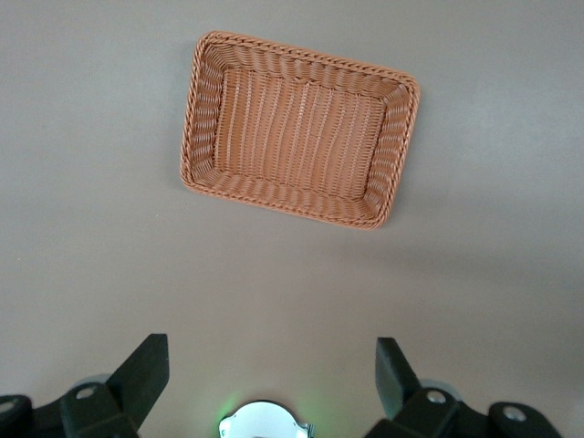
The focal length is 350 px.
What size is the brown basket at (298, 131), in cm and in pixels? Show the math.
Actual span ≈ 34.2 cm
Edges: (187, 106), (404, 155)
Span in the image = √((404 − 187)² + (155 − 106)²) = 222 px
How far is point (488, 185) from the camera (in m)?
0.613
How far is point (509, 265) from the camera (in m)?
0.644
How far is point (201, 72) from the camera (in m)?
0.538
